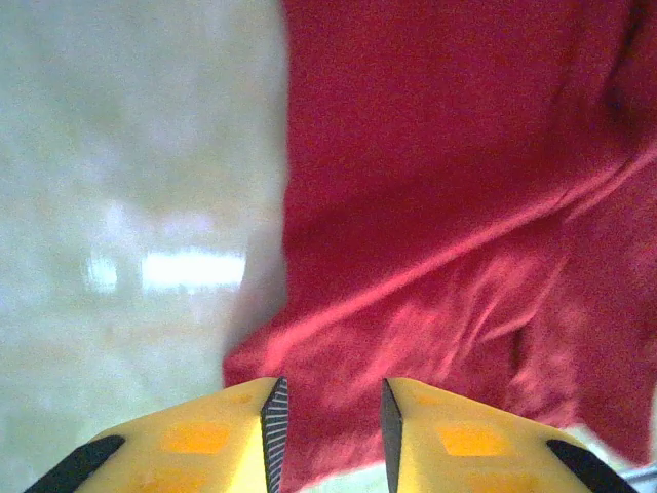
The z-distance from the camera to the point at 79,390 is 15.4 cm.
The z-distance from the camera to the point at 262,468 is 7.9 cm.
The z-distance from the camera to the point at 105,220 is 13.2 cm.
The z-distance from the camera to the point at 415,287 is 17.1 cm.
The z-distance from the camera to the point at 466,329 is 18.5 cm.
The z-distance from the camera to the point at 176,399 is 16.7 cm.
